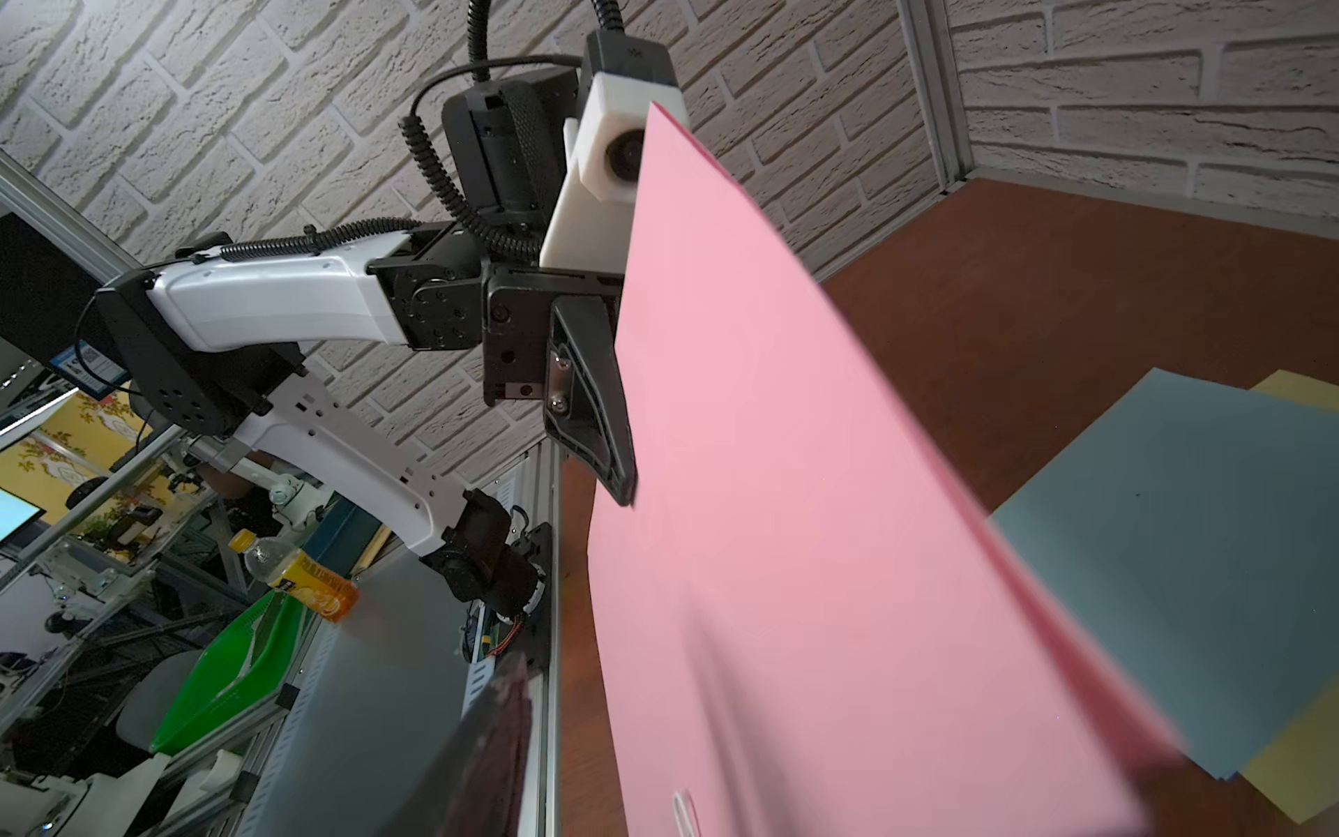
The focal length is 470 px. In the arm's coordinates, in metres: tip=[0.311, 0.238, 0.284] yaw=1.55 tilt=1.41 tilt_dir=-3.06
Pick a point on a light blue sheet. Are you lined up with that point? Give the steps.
Light blue sheet: at (1174, 524)
Where the gripper would land if it went straight down: (698, 721)
Error right in the image ≈ 0.204 m
Error up in the image ≈ 0.144 m
Image right, in the arm's axes = (cos(yaw), sin(yaw)) = (cos(1.55), sin(1.55)) = (0.021, 1.000)
Image up, in the arm's axes = (-sin(yaw), cos(yaw)) = (-1.000, 0.021)
Move = error right × image right + error up × image up = 0.204 × (0.021, 1.000) + 0.144 × (-1.000, 0.021) = (-0.140, 0.207) m
Target = tip + move = (0.311, 0.238) + (-0.140, 0.207) = (0.171, 0.445) m
Distance to move = √((-0.140)² + 0.207²) = 0.250 m
Lined up (within 0.02 m)? 0.250 ≥ 0.02, so no
